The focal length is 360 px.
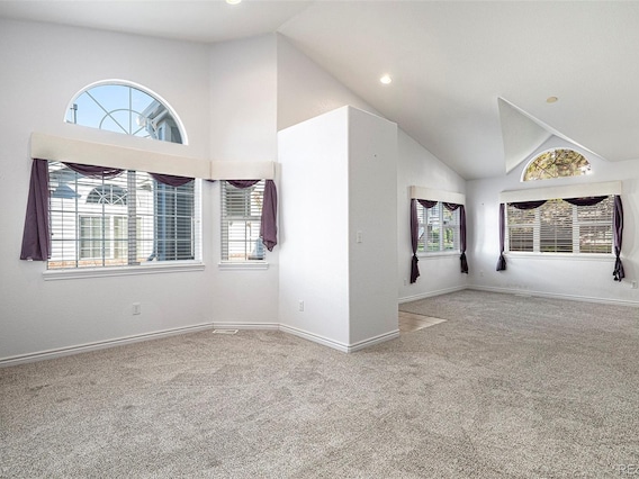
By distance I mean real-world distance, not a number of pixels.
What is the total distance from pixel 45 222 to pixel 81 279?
0.66 meters

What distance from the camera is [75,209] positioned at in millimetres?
3868

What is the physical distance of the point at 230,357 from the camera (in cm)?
361

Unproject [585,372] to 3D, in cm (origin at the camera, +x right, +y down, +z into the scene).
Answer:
(234, 117, 306)

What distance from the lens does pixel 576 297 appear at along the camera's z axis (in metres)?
6.48

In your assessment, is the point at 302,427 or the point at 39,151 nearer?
the point at 302,427

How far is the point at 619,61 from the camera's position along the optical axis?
389cm

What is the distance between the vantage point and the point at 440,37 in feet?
13.8

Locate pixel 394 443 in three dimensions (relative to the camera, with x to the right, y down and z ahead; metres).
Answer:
(0.44, 1.19, 2.06)

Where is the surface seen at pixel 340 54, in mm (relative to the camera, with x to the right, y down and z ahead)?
(293, -2544, 4895)

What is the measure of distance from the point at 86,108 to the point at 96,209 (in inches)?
42.9

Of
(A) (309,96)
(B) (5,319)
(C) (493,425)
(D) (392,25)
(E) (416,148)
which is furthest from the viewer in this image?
(E) (416,148)

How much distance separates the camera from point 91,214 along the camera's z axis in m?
3.97

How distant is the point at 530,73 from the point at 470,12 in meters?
1.25

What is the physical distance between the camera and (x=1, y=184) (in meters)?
3.44

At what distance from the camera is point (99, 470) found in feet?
6.22

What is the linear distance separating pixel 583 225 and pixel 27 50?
8.47m

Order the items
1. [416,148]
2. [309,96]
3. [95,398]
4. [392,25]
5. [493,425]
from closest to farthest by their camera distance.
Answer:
1. [493,425]
2. [95,398]
3. [392,25]
4. [309,96]
5. [416,148]

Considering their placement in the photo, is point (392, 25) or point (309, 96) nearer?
point (392, 25)

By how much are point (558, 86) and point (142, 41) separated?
16.9ft

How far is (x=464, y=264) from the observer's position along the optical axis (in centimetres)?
789

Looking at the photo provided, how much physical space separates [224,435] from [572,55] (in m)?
5.09

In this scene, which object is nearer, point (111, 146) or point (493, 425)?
point (493, 425)
